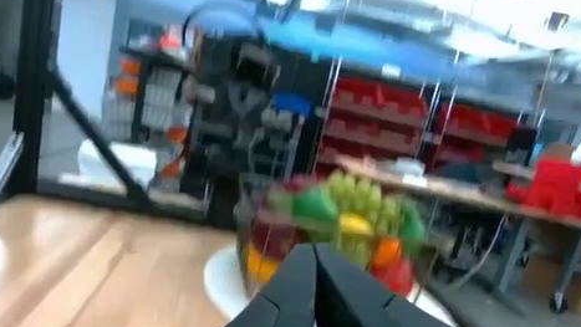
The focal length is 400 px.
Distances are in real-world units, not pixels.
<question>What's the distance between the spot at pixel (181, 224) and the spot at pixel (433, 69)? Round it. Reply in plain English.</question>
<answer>The Euclidean distance from the spot at pixel (181, 224) to the spot at pixel (433, 69) measures 4.8 meters.</answer>
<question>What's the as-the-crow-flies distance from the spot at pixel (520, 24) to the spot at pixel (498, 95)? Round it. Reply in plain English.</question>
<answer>The actual distance between the spot at pixel (520, 24) and the spot at pixel (498, 95) is close to 0.8 meters.</answer>
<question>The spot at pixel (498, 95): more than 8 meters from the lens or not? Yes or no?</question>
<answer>No</answer>
